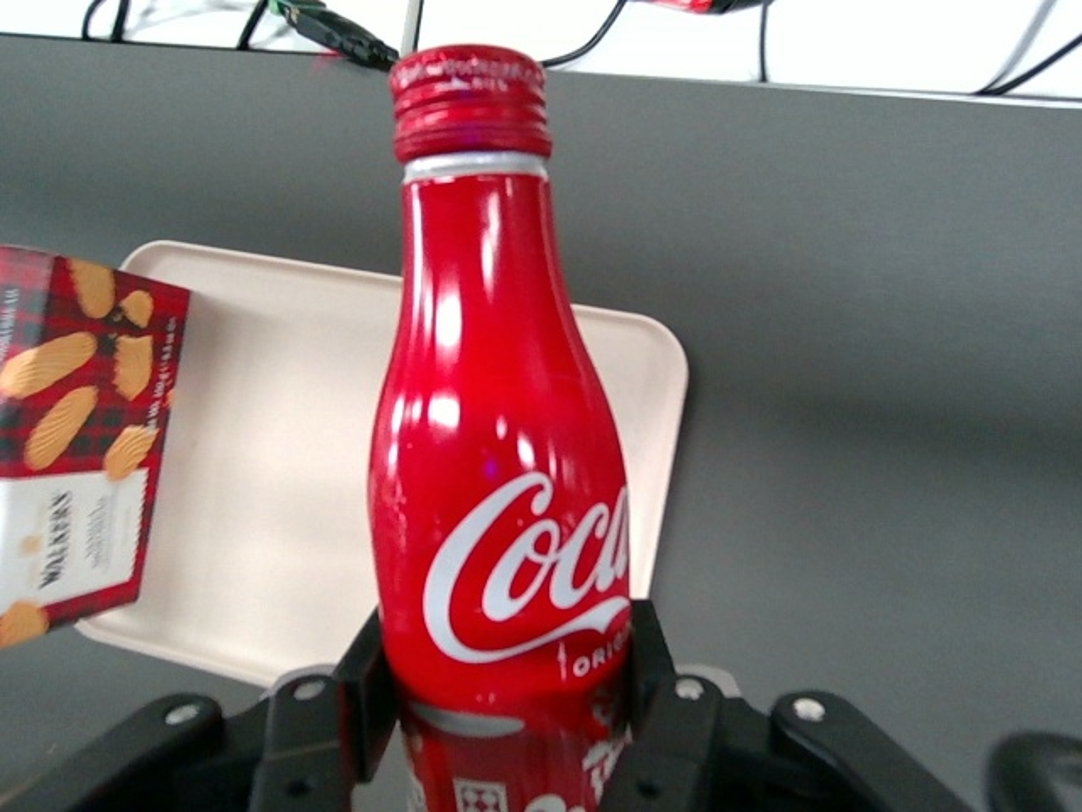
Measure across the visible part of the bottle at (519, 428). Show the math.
Actual size ≈ 4.2 cm
Edges: (373, 433), (613, 426)
Apparent size = √((613 - 373)² + (433 - 426)²) = 240 px
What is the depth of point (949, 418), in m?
0.360
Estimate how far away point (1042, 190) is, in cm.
36.0
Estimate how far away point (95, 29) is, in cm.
44.7
